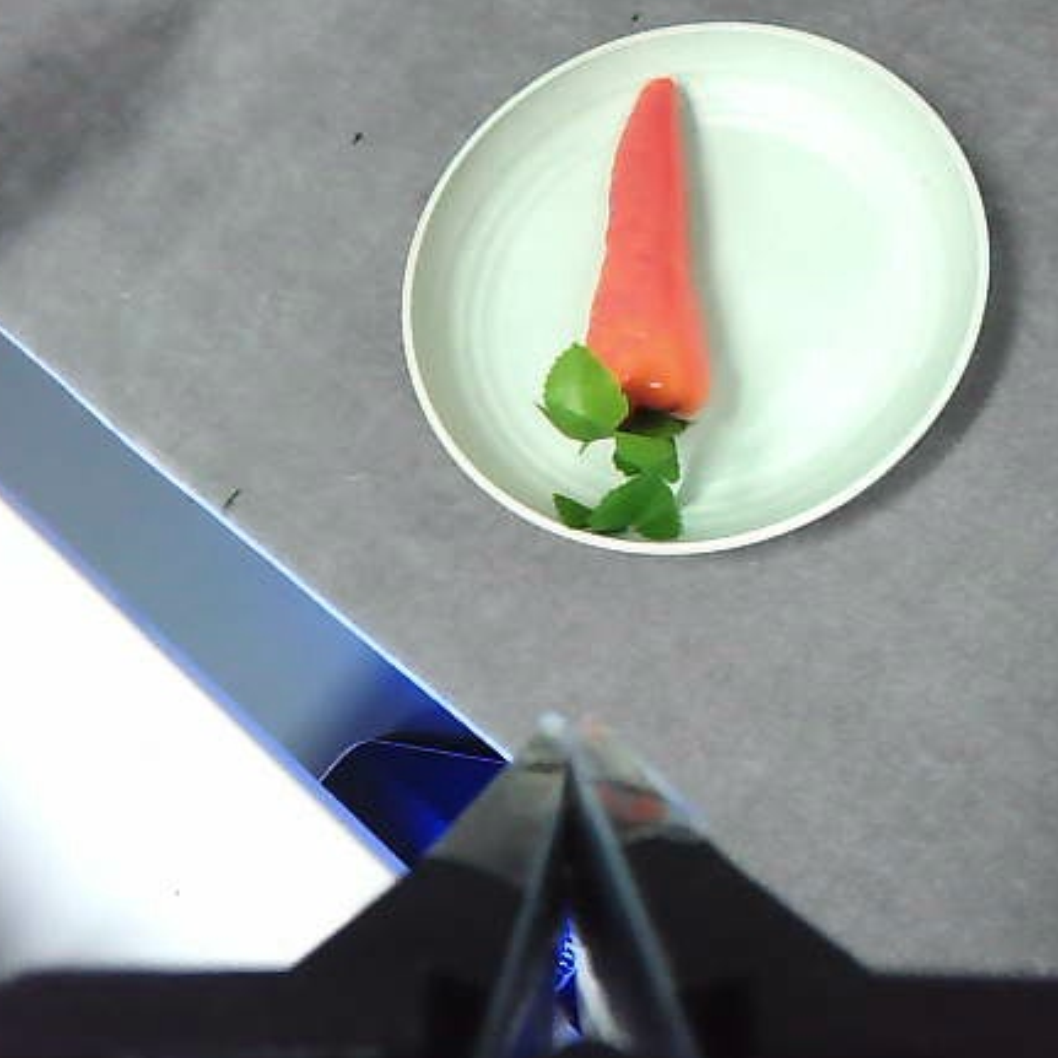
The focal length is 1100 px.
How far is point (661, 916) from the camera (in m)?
0.087
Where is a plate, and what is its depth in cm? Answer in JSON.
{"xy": [848, 229], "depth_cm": 39.1}
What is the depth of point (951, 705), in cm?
34.4
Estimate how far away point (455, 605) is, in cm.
39.0
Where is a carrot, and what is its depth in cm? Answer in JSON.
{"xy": [649, 236], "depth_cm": 37.3}
